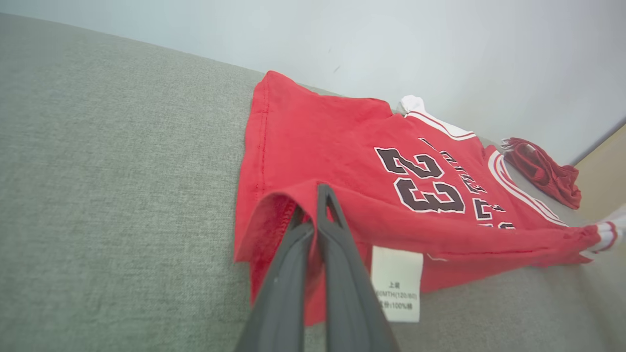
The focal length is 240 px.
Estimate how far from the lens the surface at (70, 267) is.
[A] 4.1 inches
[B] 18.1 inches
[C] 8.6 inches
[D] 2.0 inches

A

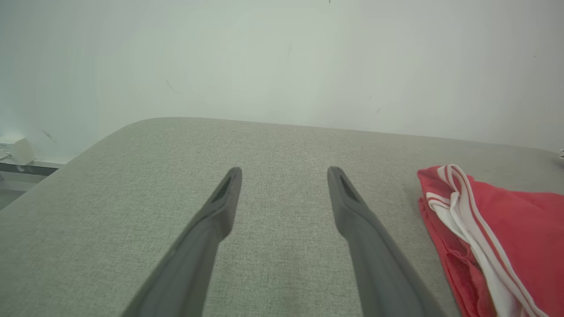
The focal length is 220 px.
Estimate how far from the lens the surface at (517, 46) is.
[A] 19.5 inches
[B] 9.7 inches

A

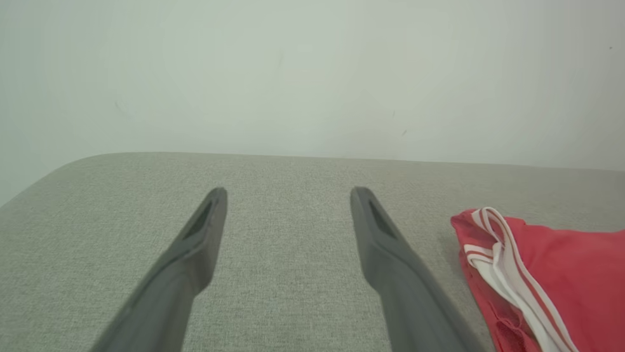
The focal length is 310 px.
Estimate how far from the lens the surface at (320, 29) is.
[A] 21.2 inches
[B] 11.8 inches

A

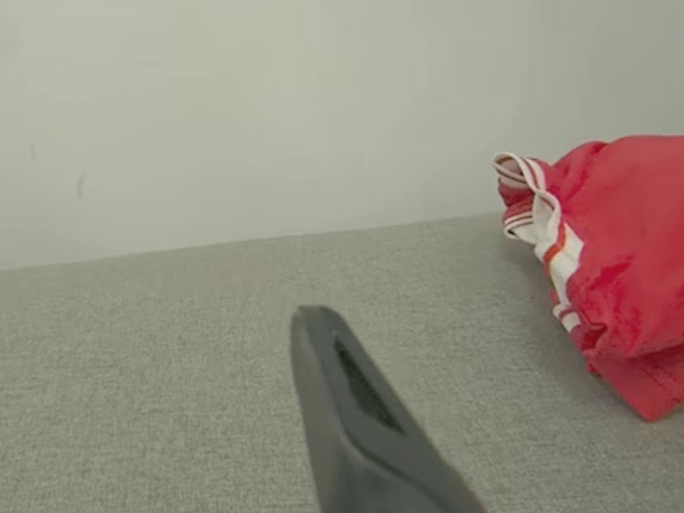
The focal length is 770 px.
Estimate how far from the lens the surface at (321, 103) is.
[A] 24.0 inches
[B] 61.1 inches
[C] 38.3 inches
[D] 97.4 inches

A

